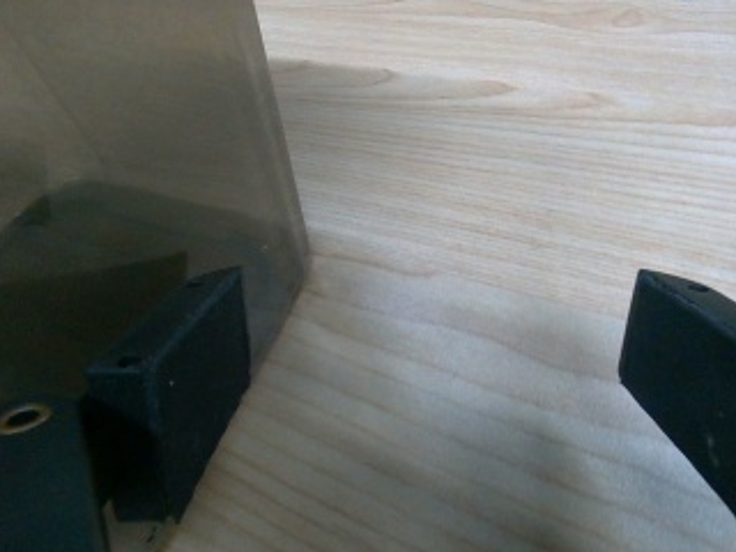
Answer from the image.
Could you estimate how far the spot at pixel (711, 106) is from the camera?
Depth: 174 mm.
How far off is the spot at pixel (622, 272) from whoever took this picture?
Somewhere near 141 mm.
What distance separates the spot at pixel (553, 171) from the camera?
It's 167 mm away.
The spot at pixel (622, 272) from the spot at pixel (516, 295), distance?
Estimated: 31 mm.
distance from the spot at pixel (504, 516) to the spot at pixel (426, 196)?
It comes to 100 mm.
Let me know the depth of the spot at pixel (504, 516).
It's about 110 mm away.
